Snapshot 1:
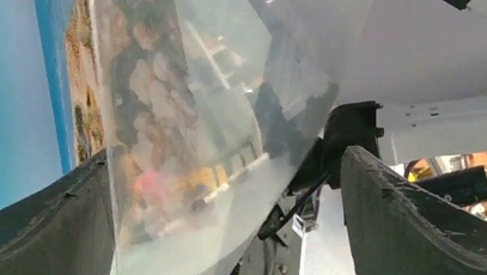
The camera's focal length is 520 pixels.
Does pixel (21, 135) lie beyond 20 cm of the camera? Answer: Yes.
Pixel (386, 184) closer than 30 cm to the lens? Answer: Yes.
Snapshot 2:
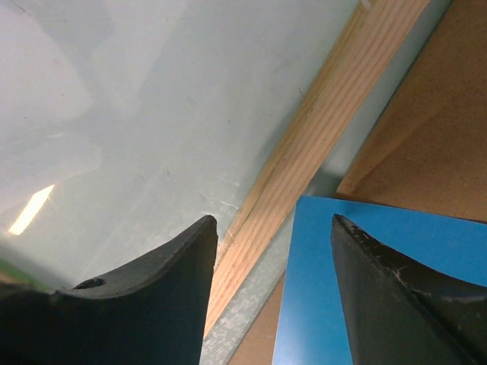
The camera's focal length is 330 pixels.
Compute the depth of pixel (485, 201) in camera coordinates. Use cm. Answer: Approximately 13.4 cm.
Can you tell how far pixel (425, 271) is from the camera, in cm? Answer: Approximately 8.0 cm.
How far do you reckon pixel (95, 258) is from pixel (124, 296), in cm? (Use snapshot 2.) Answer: Approximately 17.9 cm.
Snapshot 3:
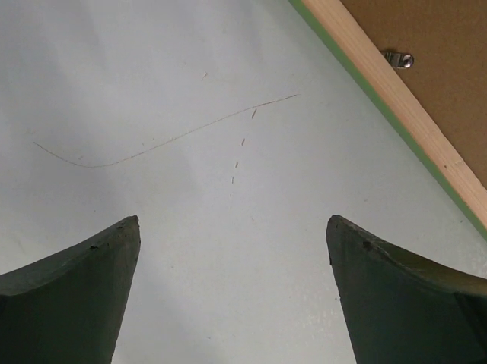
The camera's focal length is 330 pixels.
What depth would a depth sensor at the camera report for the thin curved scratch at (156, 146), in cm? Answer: Approximately 20.8 cm.
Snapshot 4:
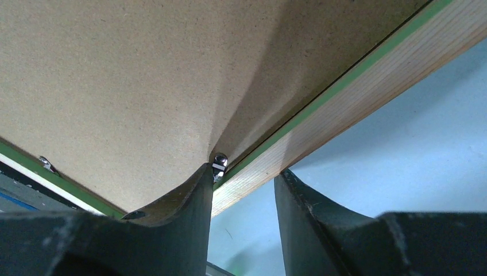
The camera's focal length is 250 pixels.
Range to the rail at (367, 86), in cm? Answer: Approximately 9.4 cm.
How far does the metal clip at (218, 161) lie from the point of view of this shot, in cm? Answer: Approximately 15.1 cm.
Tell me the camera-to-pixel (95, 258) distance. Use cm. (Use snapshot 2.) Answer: Approximately 22.2 cm.
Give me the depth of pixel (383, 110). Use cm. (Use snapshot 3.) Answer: Approximately 21.0 cm.
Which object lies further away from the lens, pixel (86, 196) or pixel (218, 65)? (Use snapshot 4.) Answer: Pixel (86, 196).
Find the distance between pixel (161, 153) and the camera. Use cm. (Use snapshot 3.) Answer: Approximately 21.0 cm.
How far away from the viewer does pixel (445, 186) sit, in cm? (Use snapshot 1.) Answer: Approximately 98.7 cm.
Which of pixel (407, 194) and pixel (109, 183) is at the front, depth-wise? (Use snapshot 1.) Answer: Pixel (407, 194).
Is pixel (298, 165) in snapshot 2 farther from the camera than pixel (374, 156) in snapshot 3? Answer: No.
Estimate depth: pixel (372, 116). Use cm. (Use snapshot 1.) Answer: Approximately 62.7 cm.
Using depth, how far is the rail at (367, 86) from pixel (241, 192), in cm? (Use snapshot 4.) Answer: Approximately 9.2 cm.
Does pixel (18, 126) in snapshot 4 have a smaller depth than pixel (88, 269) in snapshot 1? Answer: No.
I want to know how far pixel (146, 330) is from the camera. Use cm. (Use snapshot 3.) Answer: Approximately 25.8 cm.
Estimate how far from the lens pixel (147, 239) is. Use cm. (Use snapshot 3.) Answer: Approximately 23.0 cm.
